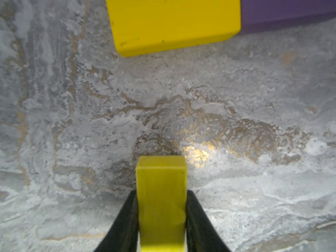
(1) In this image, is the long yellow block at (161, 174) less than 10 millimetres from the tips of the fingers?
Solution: no
